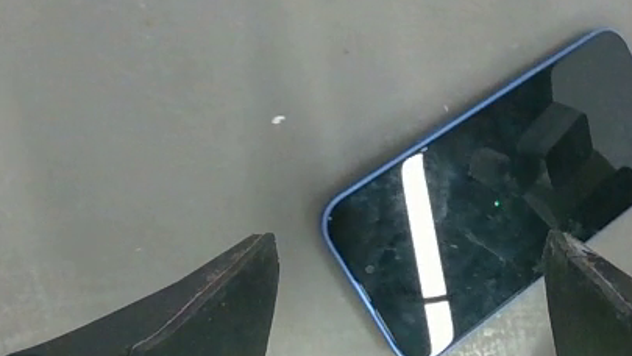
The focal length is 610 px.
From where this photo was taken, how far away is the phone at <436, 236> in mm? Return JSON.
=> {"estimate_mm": 222}
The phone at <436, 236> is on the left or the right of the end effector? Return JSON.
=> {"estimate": "right"}
